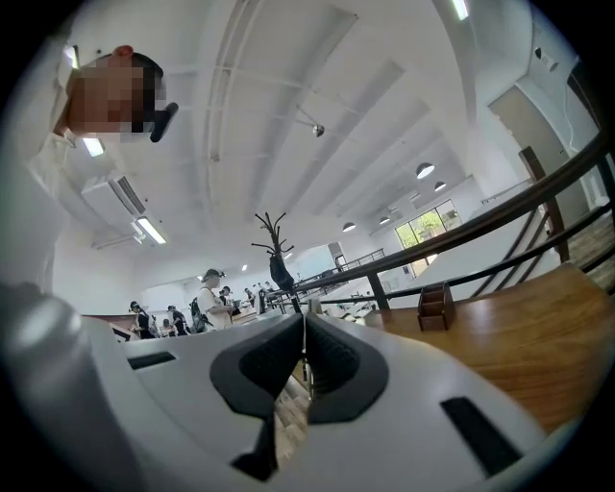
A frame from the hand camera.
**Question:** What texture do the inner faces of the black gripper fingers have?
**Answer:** They have a dotted, bumpy texture.

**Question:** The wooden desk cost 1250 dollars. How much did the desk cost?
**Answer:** 1250 dollars

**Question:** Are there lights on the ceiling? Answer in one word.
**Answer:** Yes

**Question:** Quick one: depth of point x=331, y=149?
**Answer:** about 3.42 metres

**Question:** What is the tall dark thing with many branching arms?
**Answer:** It looks like a coat rack.

